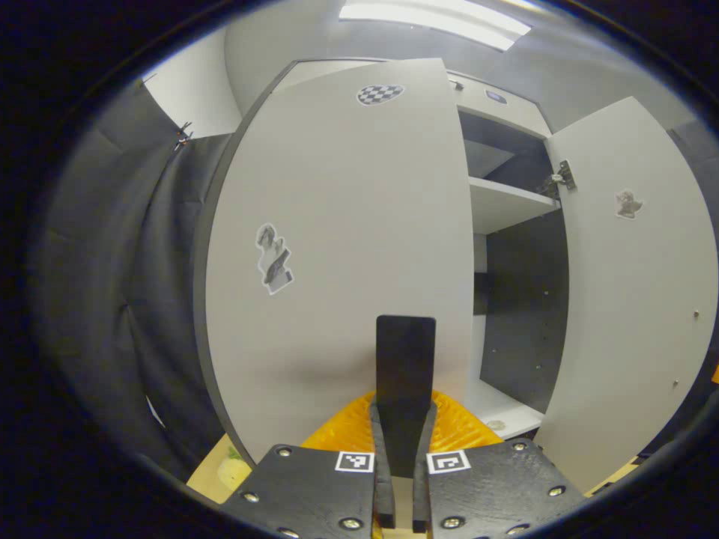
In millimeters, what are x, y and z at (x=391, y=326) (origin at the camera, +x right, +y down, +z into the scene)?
(16, 33, 120)

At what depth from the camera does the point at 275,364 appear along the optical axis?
15.5 centimetres

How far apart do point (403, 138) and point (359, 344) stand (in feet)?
0.637

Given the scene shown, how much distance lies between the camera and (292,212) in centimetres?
16.9

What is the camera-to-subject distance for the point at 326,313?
160mm

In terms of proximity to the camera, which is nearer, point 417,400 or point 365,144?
point 417,400

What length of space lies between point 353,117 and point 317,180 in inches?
3.40

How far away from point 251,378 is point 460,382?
6.31 inches

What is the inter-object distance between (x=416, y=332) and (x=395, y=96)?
258mm

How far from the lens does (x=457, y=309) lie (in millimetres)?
160

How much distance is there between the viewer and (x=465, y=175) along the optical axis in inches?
6.84

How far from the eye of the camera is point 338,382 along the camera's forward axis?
0.155m

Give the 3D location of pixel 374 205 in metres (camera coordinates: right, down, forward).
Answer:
(0.010, -0.053, 0.170)

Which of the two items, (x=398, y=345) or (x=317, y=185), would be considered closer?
(x=398, y=345)

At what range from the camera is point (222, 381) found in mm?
151

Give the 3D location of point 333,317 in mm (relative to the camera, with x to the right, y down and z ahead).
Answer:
(-18, 37, 160)

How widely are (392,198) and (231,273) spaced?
0.136 metres

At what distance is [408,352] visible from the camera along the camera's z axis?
0.118 meters

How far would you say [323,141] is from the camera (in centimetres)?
17.7

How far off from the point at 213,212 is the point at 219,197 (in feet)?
0.052
